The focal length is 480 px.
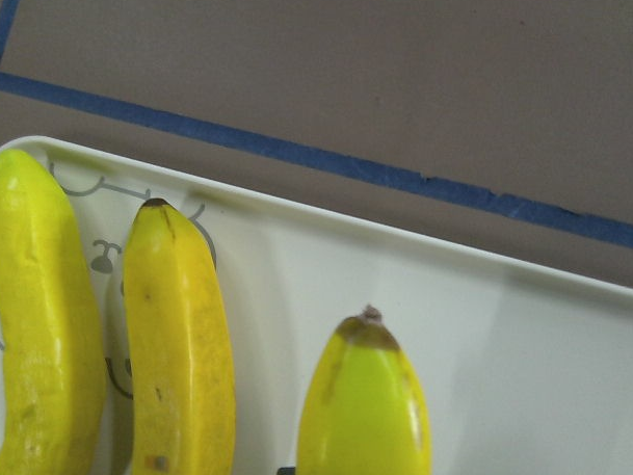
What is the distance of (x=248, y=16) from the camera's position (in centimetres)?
23.5

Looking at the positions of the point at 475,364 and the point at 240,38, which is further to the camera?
the point at 240,38

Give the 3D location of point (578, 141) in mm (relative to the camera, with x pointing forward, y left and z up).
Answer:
(205, -112, 41)

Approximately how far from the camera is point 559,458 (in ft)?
0.65

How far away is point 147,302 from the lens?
199 mm

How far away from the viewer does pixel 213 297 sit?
0.681 ft

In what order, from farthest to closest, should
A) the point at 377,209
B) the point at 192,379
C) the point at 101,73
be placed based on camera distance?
the point at 101,73 → the point at 377,209 → the point at 192,379

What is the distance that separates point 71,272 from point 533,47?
23.0 centimetres

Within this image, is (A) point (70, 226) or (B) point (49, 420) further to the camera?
(A) point (70, 226)

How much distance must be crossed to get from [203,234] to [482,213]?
12.8 centimetres

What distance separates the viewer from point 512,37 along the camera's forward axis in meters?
0.21

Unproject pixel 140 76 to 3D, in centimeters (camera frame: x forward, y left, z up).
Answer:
(24.3, 8.8, 8.1)

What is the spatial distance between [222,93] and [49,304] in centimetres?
12.3

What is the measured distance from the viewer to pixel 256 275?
0.23 m

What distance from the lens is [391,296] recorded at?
213 mm

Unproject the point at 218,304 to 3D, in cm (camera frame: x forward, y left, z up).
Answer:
(21.0, 4.2, -2.9)

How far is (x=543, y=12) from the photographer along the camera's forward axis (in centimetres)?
21.1

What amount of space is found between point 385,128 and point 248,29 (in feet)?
0.27

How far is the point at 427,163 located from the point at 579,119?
0.217 feet

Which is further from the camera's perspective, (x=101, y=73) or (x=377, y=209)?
(x=101, y=73)

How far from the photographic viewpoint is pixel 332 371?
0.13 m

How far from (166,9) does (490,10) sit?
0.16m

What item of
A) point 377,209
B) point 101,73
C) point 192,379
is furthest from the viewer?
point 101,73
